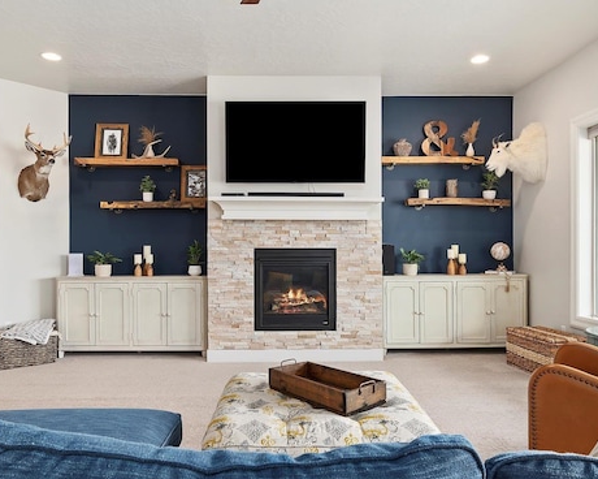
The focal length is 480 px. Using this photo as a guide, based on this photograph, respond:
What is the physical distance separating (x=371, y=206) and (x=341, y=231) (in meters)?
0.38

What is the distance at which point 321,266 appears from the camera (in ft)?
15.7

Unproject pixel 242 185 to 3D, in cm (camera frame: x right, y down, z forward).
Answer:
(-56, -53, 479)

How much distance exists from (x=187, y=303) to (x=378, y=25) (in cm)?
307

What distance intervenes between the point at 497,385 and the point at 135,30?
3.90 meters

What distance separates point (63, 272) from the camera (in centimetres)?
519

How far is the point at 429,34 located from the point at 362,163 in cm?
131

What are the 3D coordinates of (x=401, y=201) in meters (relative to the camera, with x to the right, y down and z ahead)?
(1.13, -0.42, 5.38)

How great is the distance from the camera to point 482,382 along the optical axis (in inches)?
153

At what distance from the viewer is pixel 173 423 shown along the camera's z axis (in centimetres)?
184

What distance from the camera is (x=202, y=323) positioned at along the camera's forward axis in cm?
487

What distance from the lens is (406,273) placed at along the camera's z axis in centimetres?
510

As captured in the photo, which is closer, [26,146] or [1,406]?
[1,406]

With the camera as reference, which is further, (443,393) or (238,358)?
(238,358)

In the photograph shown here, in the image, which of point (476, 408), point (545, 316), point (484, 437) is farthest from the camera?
point (545, 316)

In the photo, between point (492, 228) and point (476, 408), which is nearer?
point (476, 408)

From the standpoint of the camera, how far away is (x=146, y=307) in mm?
4849

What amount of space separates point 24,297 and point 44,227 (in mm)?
748

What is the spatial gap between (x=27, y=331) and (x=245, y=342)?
2.02 m

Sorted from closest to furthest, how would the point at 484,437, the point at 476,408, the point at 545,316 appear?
the point at 484,437 → the point at 476,408 → the point at 545,316

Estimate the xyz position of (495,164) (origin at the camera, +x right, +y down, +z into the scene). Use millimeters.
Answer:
(1942, -734, 4815)

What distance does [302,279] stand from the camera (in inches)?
189

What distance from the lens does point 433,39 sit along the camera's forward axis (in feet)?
12.8
